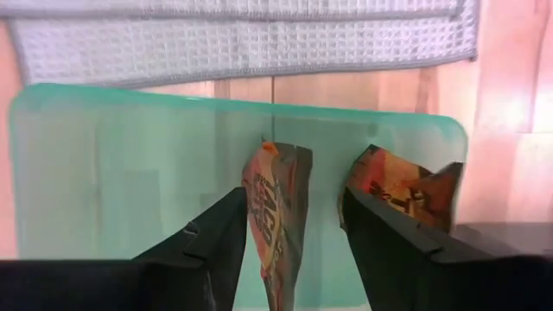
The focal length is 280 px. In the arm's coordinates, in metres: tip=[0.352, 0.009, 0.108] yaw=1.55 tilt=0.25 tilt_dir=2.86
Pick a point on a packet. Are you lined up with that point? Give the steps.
Packet: at (277, 188)
Where the gripper would land: (301, 198)
Offset right in the picture ≈ -0.008 m
Offset up in the picture ≈ -0.001 m
Picture right, in the arm's axes = (cos(yaw), sin(yaw)) = (cos(1.55), sin(1.55)) = (0.021, 1.000)
Picture up, in the arm's axes = (-sin(yaw), cos(yaw)) = (-1.000, 0.021)
Move = offset right × picture right + offset up × picture up = -0.008 × (0.021, 1.000) + (-0.001) × (-1.000, 0.021) = (0.001, -0.008) m
New position = tip + move = (0.352, 0.009) + (0.001, -0.008) = (0.353, 0.001) m
Distance to move = √(0.001² + (-0.008)²) = 0.008 m
Lined up (within 0.02 m)? 0.008 < 0.02, so yes
